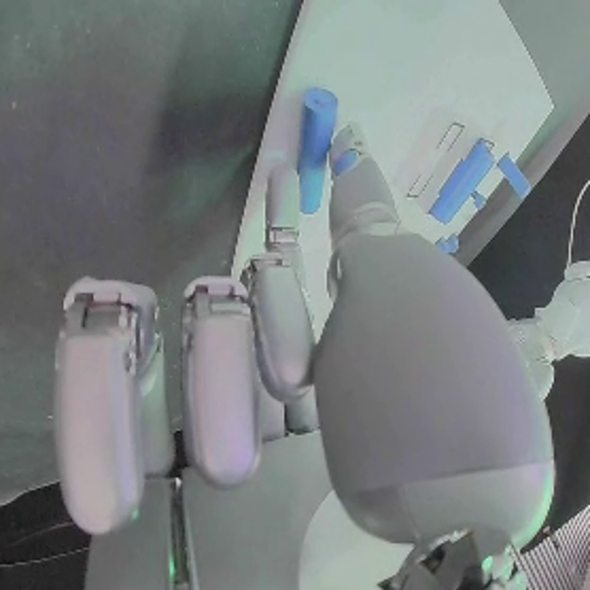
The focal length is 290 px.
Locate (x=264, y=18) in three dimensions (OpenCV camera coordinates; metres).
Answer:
(-0.012, -0.070, 0.075)

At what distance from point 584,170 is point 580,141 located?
6.1 centimetres

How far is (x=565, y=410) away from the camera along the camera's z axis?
70.3cm

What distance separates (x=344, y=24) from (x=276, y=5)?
0.090ft

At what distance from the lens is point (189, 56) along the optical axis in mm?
74

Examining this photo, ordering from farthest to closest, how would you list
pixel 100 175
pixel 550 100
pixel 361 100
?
pixel 550 100, pixel 361 100, pixel 100 175

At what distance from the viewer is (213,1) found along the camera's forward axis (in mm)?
64

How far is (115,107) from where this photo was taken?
7.3 cm

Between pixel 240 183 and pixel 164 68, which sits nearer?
pixel 164 68

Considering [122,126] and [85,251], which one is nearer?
[122,126]

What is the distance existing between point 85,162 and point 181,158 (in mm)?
35

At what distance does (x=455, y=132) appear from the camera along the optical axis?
15.5cm

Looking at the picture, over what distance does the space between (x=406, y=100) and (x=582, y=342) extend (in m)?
0.380

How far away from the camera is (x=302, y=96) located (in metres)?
0.102

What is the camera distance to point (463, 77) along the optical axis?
132mm

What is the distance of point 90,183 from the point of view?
85 millimetres

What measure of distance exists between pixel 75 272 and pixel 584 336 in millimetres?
507

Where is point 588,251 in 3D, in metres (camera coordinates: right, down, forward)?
(0.728, -0.068, 0.474)

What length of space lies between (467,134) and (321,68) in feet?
0.415

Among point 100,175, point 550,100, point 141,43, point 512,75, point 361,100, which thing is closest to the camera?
point 141,43

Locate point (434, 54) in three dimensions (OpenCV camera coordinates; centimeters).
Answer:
(6.7, -9.6, 11.1)

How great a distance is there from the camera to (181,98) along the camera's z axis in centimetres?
8.3
